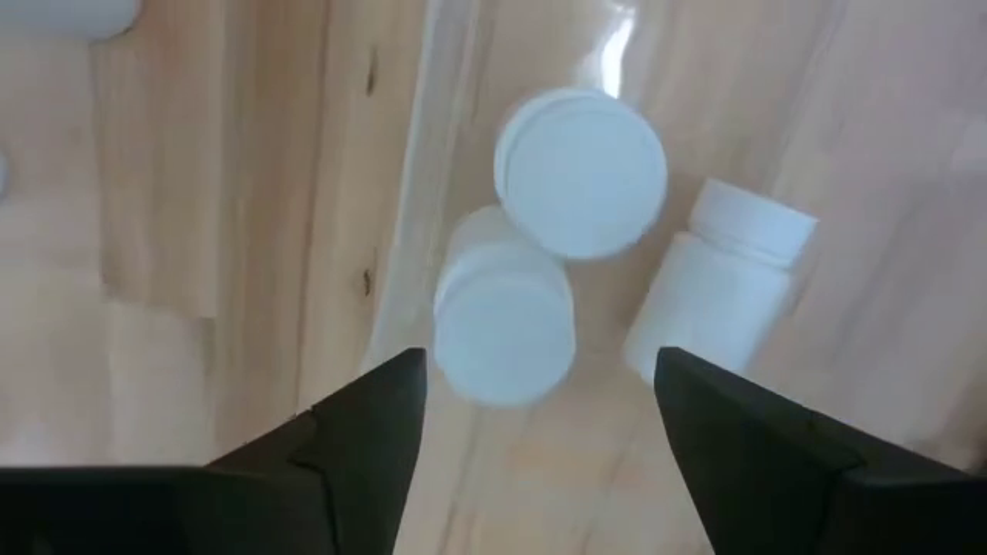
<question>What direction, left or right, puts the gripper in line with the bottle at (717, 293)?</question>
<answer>Right.</answer>
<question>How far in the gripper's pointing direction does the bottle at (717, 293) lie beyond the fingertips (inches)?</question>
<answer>Approx. 2.0 inches.</answer>
